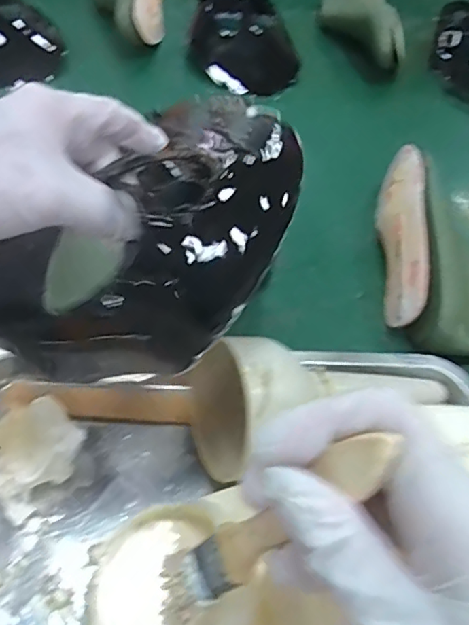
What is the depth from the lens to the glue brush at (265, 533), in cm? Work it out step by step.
Opposite edges: (166, 601), (401, 437)
True size across the view ≈ 10.6 cm
Size in pixels = √((401 − 166)² + (601 − 437)²) = 287 px
Focal length ≈ 540 px
Distance from the camera = focal length × true size / size in pixels = 540 × 10.6 / 287 = 19.9 cm
